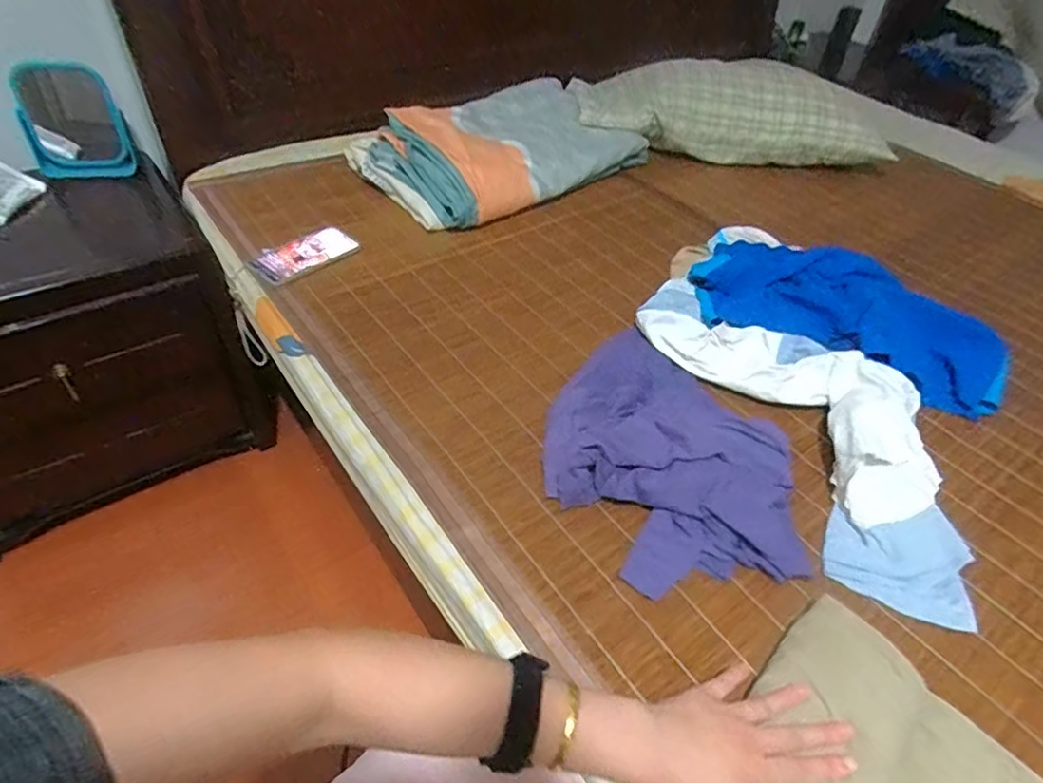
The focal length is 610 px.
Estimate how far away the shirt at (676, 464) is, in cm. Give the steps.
Edge pixels: (637, 329), (639, 592)
Physical size: about 30.2 cm
Apparent size = sqrt((639 - 637)^2 + (592 - 329)^2) = 263 px
Distance = focal length * physical size / apparent size = 610 * 30.2 / 263 = 70.0 cm
